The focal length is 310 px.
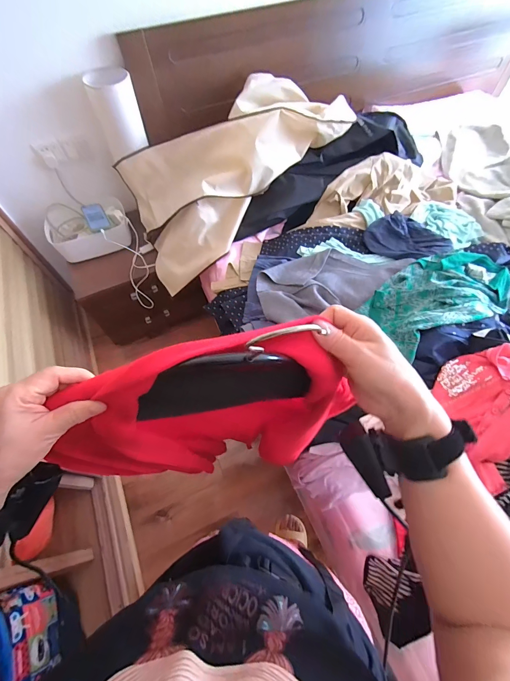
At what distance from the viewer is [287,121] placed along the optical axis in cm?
98.1

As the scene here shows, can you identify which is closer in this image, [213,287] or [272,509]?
[213,287]

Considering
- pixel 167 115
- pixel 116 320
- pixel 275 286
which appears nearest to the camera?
pixel 275 286

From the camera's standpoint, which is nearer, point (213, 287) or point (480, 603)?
point (480, 603)

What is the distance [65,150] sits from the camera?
108.3 centimetres

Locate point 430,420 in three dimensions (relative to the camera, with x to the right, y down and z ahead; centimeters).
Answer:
(14.4, 6.6, 25.1)

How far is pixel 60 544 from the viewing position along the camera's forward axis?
1014mm

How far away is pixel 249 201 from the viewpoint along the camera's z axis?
3.563ft

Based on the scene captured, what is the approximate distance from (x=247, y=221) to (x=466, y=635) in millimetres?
1076

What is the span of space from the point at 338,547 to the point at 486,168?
1.511 m

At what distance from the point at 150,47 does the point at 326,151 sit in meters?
0.647

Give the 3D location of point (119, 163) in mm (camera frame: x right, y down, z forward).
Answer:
(-485, -631, 1088)

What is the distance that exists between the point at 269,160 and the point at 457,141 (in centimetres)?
83.9

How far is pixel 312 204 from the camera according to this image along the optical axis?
42.85 inches

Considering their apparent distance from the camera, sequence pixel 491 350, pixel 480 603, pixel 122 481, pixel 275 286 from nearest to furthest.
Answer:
pixel 480 603, pixel 491 350, pixel 275 286, pixel 122 481

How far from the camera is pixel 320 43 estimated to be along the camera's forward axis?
1102mm

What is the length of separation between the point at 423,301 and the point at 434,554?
68.8cm

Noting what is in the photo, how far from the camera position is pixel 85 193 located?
119.1 centimetres

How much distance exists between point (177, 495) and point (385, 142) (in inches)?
61.04

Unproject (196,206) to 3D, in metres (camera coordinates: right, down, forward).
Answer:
(-0.203, -0.463, 1.055)

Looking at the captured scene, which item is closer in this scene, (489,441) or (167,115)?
(489,441)

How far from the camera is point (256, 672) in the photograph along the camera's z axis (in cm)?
21.4

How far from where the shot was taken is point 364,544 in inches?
26.62
